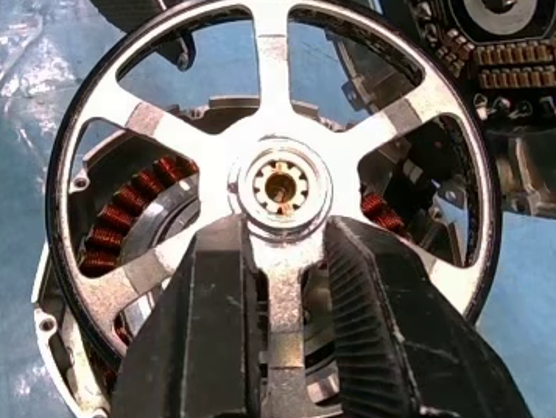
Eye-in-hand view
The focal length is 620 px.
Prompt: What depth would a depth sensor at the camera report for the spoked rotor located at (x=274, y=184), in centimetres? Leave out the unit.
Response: 10.0

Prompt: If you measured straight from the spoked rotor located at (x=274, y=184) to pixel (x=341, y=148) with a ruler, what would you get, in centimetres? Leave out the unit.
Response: 1.2

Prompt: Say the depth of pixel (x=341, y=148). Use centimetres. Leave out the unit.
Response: 10.1

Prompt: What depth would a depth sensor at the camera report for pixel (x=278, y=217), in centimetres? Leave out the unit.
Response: 9.8

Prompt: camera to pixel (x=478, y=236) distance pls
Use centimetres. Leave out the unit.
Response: 10.3

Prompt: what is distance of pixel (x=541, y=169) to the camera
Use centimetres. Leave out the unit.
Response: 11.9

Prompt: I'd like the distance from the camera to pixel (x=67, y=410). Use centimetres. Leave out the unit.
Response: 13.9

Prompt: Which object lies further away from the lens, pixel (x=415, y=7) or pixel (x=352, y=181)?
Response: pixel (x=415, y=7)

